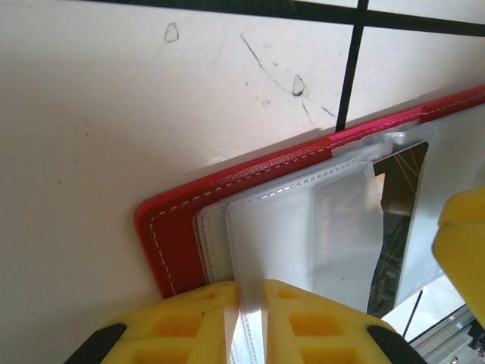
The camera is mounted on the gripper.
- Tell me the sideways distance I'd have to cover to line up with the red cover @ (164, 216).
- 20 mm left.
